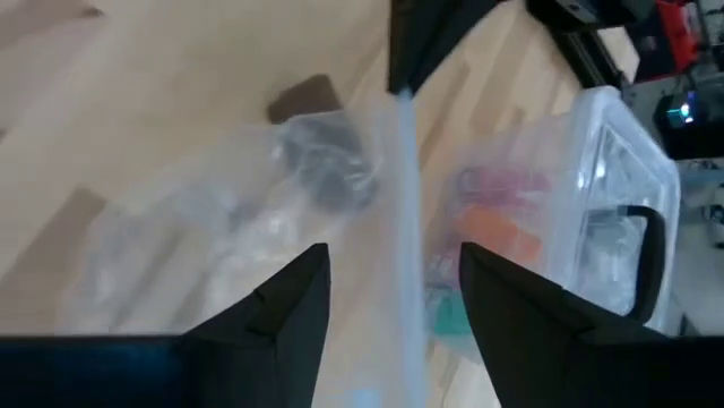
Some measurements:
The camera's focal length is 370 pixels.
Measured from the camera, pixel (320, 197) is 0.321 m away.
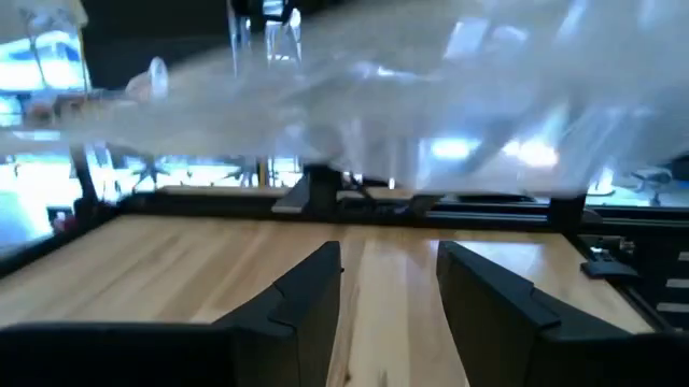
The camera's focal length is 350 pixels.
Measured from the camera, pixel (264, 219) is 0.595 m away.
